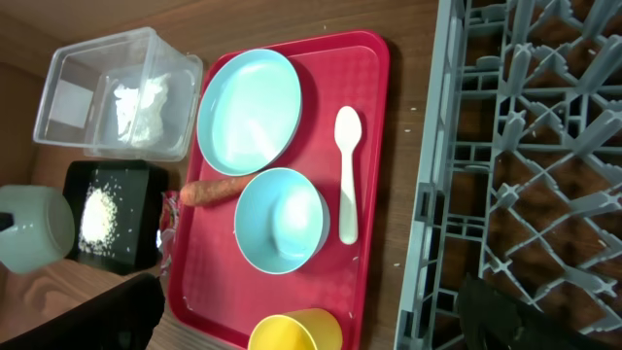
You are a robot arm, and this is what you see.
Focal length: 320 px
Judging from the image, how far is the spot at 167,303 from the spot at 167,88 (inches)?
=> Approx. 12.8 in.
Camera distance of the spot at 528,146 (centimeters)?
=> Approx. 27.8 cm.
